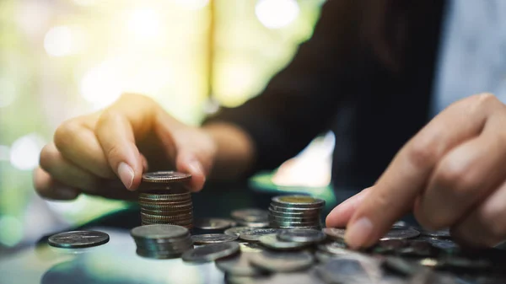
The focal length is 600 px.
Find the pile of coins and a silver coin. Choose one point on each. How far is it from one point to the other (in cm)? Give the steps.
Pile of coins: at (161, 240), depth ≈ 24.3 cm
Silver coin: at (282, 260), depth ≈ 22.9 cm
Offset across the image ≈ 4.8 cm
Depth offset = 24.3 - 22.9 = 1.4 cm
Total distance = √(offset across the image² + depth offset²) = √(4.8² + 1.4²) = 5.0 cm
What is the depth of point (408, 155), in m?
0.23
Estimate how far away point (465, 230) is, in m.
0.23
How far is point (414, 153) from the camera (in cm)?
22.6
